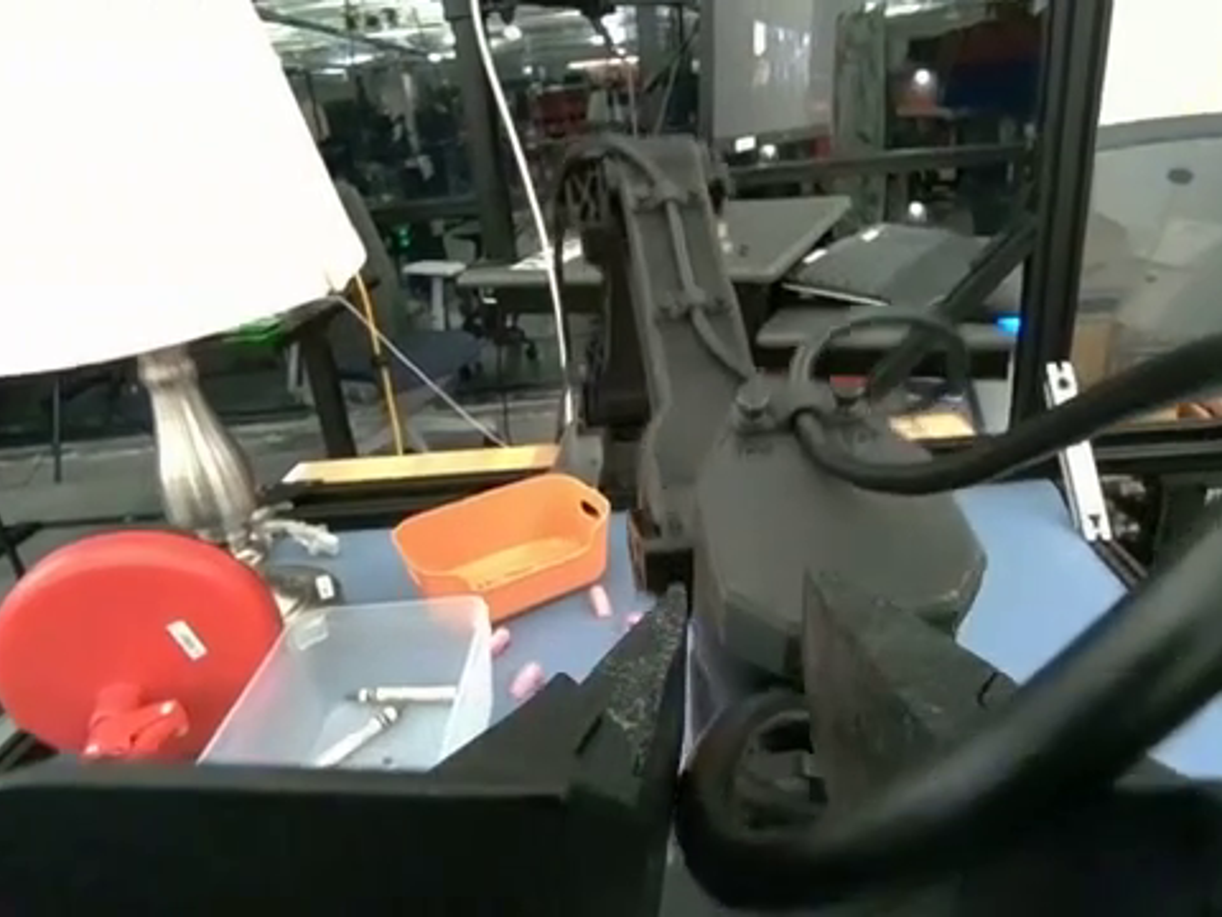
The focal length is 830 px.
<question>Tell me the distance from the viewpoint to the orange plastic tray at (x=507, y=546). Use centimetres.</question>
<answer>68.8 centimetres</answer>
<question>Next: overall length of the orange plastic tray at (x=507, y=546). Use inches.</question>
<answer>6.3 inches</answer>
